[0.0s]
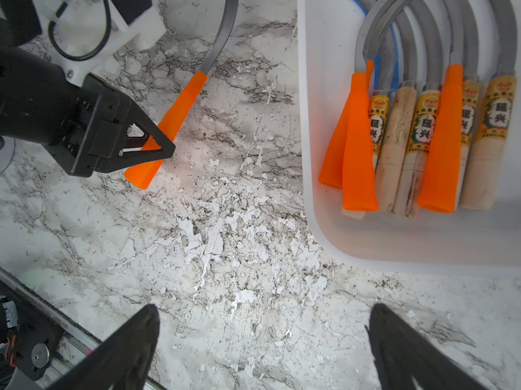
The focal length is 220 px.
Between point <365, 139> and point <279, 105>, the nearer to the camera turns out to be point <365, 139>.
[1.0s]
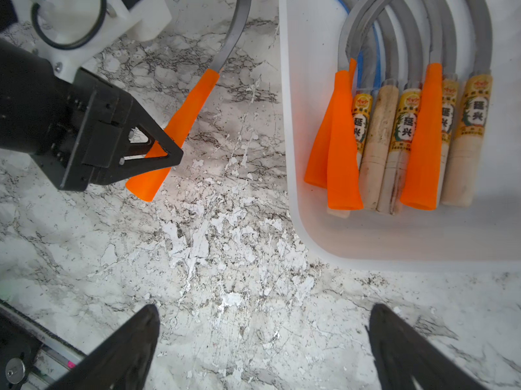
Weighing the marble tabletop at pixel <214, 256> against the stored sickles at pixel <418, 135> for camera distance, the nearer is the stored sickles.
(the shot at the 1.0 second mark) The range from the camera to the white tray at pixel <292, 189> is 193 mm.
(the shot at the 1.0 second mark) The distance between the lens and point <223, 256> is 270 mm.
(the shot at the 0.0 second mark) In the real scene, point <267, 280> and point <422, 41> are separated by 317 mm, point to point.
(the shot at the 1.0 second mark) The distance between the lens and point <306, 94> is 272 mm.
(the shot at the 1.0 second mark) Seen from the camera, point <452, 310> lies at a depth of 229 mm.
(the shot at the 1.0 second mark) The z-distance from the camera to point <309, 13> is 280 mm.
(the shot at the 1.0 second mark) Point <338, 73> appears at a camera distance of 243 mm.
